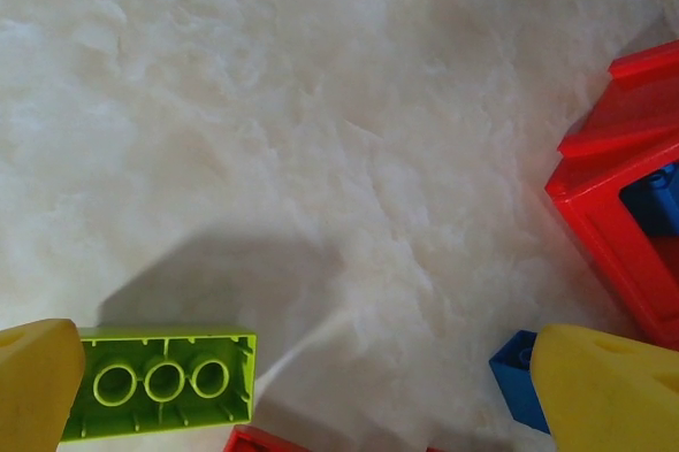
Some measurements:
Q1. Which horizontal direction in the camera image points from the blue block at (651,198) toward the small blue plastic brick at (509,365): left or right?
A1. left

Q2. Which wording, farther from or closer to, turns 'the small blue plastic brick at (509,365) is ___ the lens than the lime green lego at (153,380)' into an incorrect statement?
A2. closer to

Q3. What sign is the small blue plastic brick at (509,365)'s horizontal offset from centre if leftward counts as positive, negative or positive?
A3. negative

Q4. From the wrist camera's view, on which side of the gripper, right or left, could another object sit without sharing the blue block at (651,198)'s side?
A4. left

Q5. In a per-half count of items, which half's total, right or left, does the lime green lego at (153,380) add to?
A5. left

